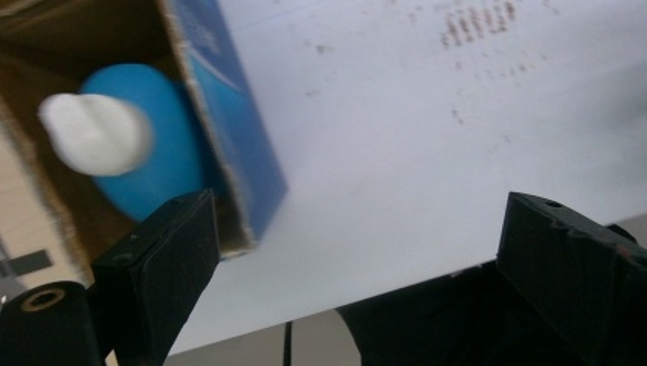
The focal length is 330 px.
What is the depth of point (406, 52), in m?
0.313
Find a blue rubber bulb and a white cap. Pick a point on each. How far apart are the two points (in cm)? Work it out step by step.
Blue rubber bulb: at (179, 171), depth: about 16.3 cm
White cap: at (98, 125), depth: about 12.7 cm
Gap in the image plane: about 2.3 cm
Depth gap = 16.3 - 12.7 = 3.6 cm
Distance = sqrt(gap in the image plane^2 + depth gap^2) = sqrt(2.3^2 + 3.6^2) = 4.3 cm
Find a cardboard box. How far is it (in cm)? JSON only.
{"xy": [67, 38], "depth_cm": 19.6}
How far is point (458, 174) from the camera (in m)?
0.337
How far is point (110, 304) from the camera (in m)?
0.063
